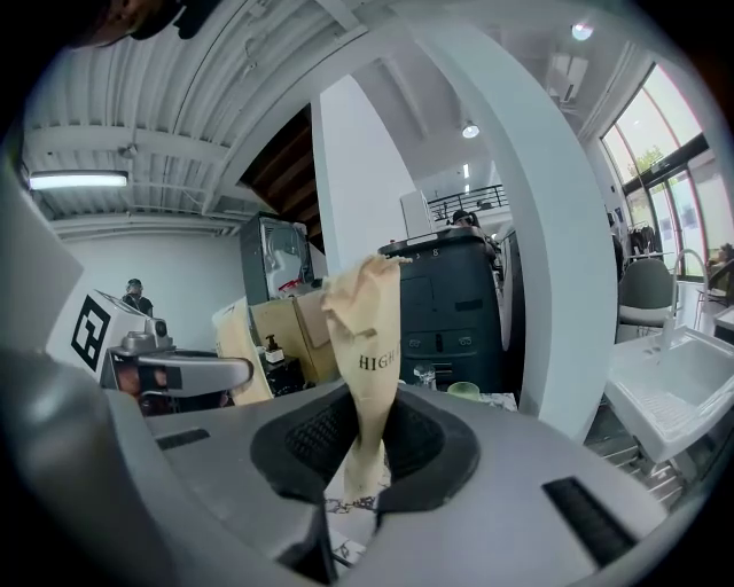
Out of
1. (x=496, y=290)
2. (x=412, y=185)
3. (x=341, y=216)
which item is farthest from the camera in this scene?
(x=412, y=185)

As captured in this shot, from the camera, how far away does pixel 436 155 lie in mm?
4029

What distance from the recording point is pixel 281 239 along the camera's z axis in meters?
1.52

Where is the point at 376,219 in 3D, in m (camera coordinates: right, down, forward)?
(0.060, -0.580, 1.269)

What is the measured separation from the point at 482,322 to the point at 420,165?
5.45 metres

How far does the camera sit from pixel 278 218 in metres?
1.50

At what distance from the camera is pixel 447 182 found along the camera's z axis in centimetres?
464.5

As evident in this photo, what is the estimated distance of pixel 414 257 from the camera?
2.461ft

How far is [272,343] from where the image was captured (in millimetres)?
778

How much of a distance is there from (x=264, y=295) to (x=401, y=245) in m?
1.28

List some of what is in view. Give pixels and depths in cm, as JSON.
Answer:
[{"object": "green cup", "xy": [465, 391], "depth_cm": 37.8}]

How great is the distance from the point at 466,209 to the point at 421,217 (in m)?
4.28

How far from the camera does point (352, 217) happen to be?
0.99 meters

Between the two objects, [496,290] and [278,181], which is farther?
[278,181]

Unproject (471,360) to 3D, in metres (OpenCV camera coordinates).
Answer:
(0.454, 0.291, 0.671)

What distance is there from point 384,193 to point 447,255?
3.852 feet

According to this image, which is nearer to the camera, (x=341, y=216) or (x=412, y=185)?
(x=341, y=216)

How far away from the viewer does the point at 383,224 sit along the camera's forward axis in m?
1.36
